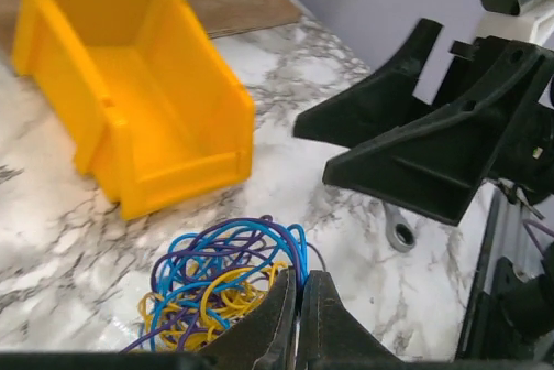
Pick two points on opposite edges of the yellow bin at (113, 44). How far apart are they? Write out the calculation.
Real size ~ 12.8 cm
Edge pixels: (57, 112), (199, 24)
Apparent size = sqrt((199 - 57)**2 + (112 - 24)**2) = 167 px
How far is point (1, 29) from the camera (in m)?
0.332
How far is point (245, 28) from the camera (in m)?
0.547
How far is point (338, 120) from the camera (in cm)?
30.3
